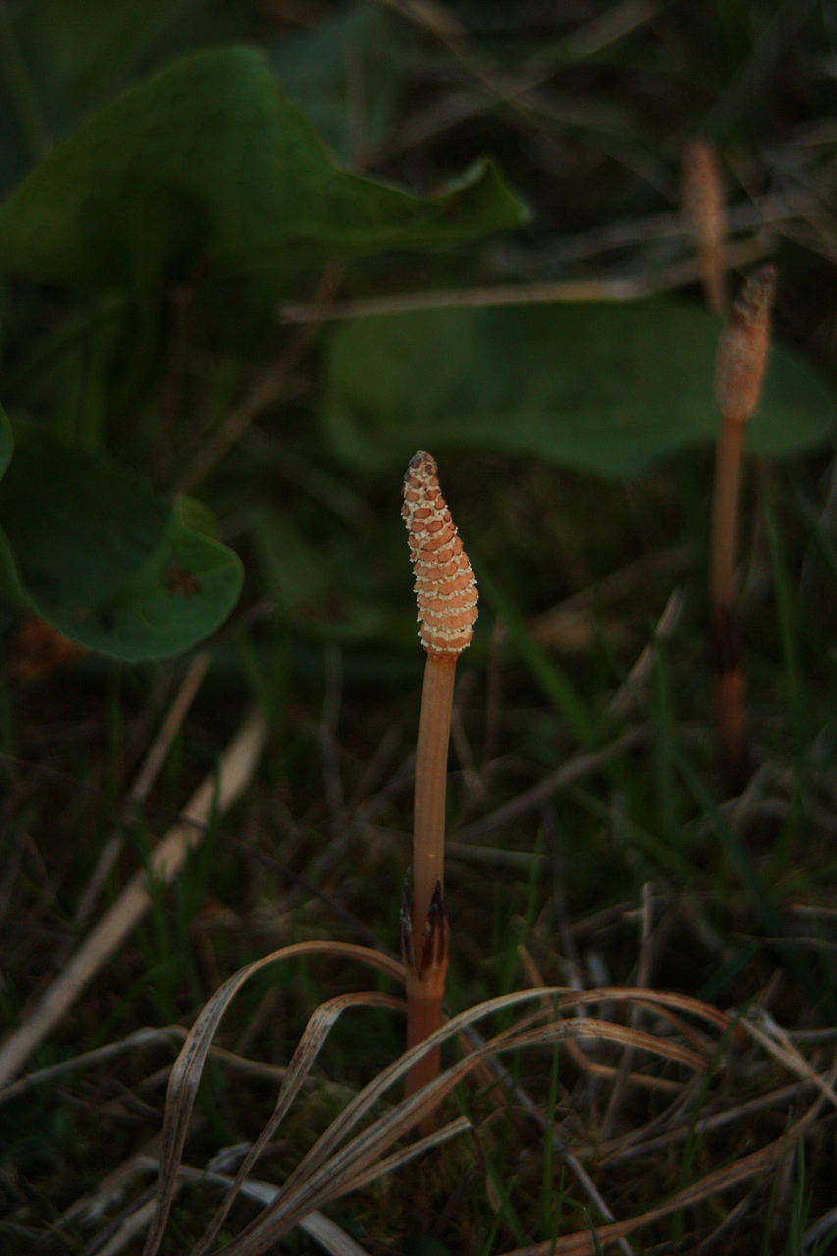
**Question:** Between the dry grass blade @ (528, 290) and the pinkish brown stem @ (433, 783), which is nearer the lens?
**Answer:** The pinkish brown stem

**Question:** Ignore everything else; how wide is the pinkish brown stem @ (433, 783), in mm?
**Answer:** Roughly 4 mm

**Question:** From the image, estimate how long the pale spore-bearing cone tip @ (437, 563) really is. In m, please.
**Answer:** Roughly 0.028 m

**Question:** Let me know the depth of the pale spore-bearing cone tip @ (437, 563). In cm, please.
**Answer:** Roughly 21.0 cm

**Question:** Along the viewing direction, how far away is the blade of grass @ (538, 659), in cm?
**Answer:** Roughly 30.3 cm

